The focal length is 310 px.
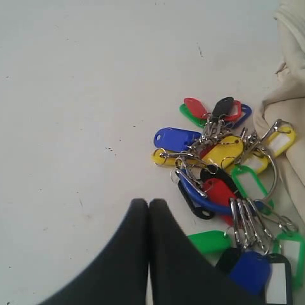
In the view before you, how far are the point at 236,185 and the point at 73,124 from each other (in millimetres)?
186

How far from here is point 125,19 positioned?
1.752ft

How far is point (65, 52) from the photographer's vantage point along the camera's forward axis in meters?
0.46

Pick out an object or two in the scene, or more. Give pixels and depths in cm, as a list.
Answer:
- table (37, 94): 38.8 cm
- key tags (221, 181): 27.7 cm

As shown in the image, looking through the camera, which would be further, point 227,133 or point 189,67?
point 189,67

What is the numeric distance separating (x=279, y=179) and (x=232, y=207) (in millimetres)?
61

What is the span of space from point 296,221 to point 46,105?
0.954 feet

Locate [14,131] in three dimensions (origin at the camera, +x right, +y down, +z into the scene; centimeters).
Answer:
(-15.2, -2.3, 34.1)

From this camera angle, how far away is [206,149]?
0.978 feet

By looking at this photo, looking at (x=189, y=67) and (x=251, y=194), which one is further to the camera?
(x=189, y=67)

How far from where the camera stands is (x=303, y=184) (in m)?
0.27

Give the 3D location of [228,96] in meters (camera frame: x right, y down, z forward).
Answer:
(0.092, -0.068, 0.378)

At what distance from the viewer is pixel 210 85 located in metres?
0.40

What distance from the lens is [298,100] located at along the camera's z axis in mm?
311

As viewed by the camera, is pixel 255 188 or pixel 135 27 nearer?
pixel 255 188

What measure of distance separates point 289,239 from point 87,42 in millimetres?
395

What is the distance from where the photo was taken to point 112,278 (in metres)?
0.07

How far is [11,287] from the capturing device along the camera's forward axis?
227 mm
